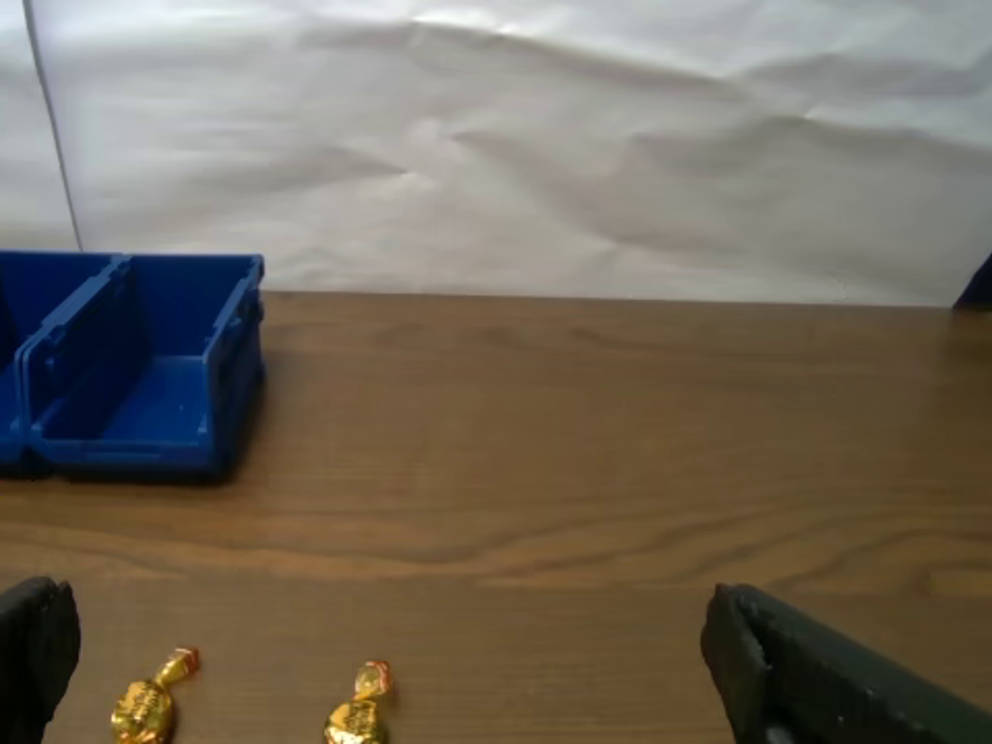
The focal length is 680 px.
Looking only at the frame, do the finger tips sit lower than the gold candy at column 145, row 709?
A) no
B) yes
A)
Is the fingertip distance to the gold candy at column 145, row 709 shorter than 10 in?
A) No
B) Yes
B)
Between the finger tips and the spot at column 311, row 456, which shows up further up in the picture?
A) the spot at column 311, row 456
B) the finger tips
A)
